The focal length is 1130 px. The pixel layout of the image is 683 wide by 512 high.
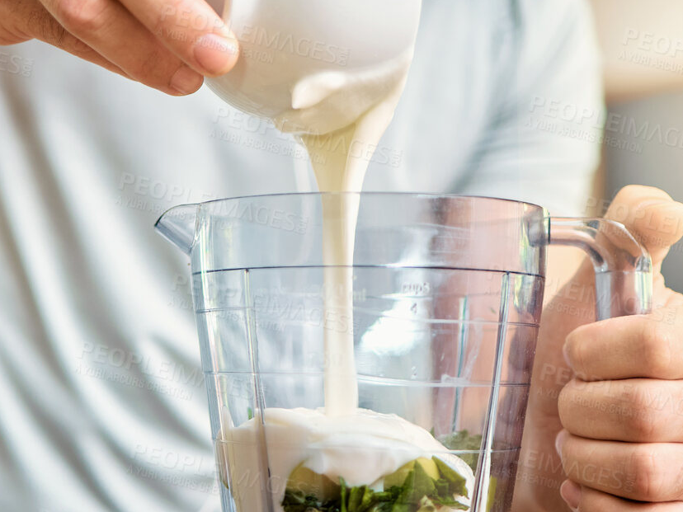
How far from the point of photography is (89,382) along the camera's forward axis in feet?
2.79

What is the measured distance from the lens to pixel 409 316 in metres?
0.50

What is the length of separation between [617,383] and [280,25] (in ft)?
0.77

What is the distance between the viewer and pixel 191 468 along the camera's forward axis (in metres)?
0.89

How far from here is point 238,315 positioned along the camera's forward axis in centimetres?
51

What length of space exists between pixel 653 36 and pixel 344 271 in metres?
2.20

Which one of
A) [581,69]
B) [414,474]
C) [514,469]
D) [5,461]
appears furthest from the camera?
[581,69]

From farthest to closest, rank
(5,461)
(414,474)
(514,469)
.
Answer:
(5,461)
(514,469)
(414,474)

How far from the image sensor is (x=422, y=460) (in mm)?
462

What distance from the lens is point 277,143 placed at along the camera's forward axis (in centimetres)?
90

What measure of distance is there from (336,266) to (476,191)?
1.72 feet

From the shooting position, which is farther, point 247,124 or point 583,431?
point 247,124

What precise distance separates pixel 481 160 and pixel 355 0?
0.56 metres

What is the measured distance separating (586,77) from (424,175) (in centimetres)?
21

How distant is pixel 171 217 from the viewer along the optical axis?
53 cm

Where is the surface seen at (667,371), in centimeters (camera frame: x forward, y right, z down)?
(54, 15, 5)

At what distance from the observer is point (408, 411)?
0.50 meters

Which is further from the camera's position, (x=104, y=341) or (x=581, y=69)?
(x=581, y=69)

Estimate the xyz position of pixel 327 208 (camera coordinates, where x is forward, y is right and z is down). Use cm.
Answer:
(46, -1, -2)

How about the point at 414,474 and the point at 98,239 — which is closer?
the point at 414,474

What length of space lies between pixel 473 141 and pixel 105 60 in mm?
547

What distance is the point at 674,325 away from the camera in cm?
54

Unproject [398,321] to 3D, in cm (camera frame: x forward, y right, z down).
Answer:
(50, 2, 3)
